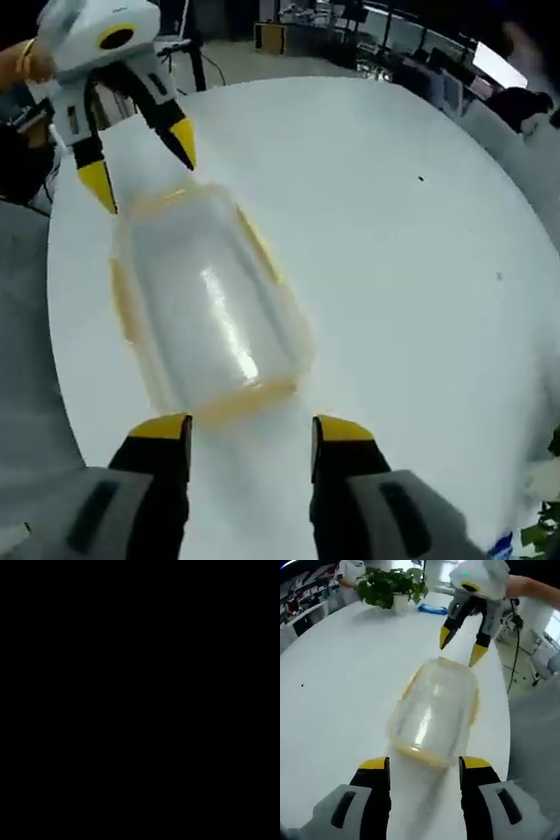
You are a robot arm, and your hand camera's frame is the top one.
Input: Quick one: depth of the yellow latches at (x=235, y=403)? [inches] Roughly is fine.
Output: 7 inches
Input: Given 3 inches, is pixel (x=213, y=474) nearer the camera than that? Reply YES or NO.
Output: NO
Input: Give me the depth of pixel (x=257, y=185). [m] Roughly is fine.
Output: 0.30 meters
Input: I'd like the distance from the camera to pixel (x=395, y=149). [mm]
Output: 388 millimeters
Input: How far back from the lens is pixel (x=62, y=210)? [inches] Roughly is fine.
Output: 11 inches
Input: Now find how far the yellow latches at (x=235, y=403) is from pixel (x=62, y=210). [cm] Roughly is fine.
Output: 40 centimeters
